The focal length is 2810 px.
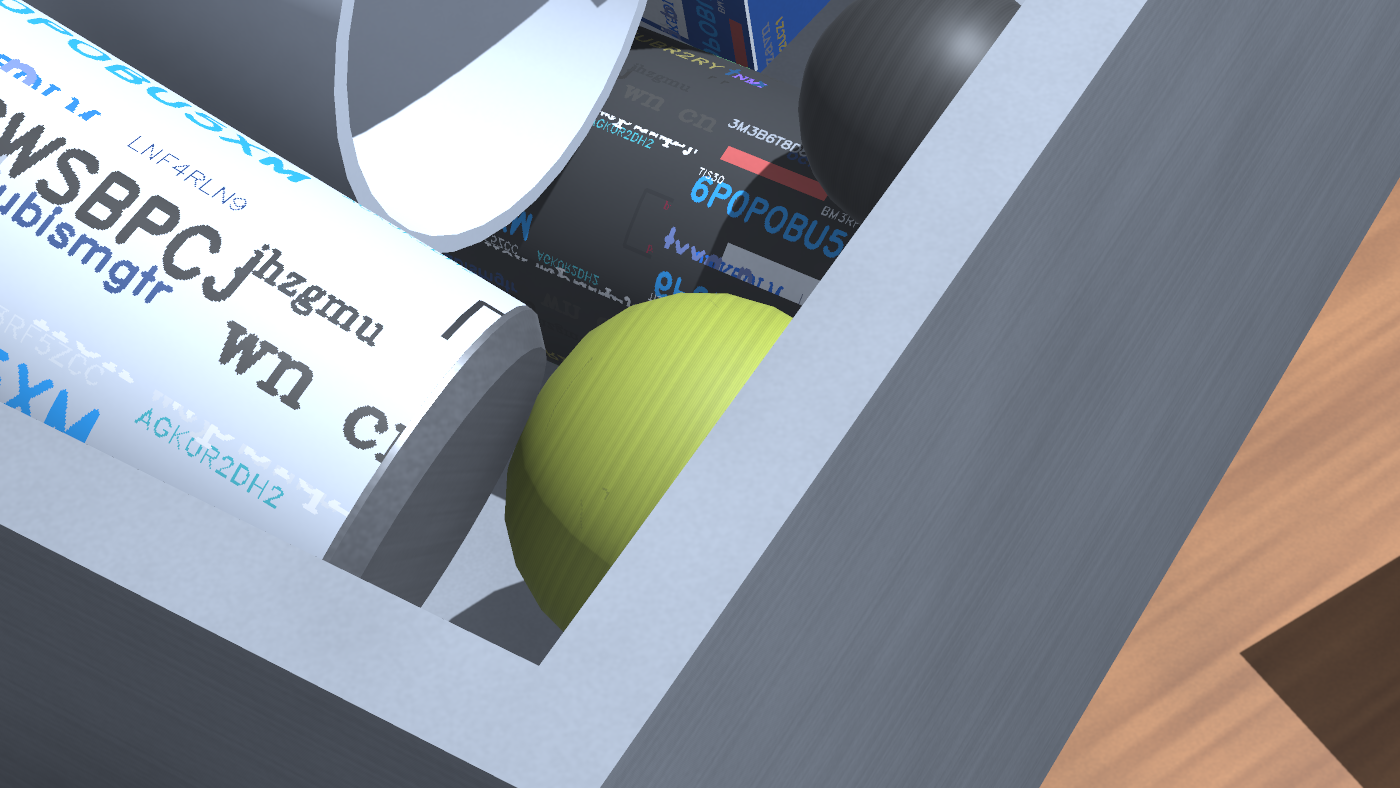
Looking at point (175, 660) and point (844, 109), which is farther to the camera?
point (844, 109)

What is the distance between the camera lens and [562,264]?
1.570 feet

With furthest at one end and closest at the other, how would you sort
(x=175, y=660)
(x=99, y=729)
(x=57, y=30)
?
(x=57, y=30)
(x=99, y=729)
(x=175, y=660)

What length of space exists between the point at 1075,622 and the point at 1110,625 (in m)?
0.03

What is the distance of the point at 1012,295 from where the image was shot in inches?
13.29

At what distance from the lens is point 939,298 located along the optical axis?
31.2 centimetres

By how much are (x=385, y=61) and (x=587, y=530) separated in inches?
4.26

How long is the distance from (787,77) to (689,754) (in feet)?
0.95

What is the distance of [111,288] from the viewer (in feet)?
1.25

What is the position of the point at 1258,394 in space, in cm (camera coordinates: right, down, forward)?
(10.0, 0.0, 50.4)

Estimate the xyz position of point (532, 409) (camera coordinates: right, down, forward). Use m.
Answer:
(-0.026, 0.002, 0.437)

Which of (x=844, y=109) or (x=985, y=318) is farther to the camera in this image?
(x=844, y=109)

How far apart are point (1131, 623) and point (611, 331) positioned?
0.371ft

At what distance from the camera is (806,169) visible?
18.41 inches

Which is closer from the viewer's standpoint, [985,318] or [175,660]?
[175,660]

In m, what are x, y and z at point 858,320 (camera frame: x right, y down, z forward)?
(0.018, -0.008, 0.311)

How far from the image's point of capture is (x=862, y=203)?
43.6cm

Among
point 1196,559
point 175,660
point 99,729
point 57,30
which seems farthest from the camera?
point 1196,559

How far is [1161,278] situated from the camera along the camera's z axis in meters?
0.40

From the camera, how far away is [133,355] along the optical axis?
37.8 centimetres

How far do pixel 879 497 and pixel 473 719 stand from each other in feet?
0.20

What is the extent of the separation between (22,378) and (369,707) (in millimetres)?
117

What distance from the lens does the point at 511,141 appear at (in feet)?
1.55
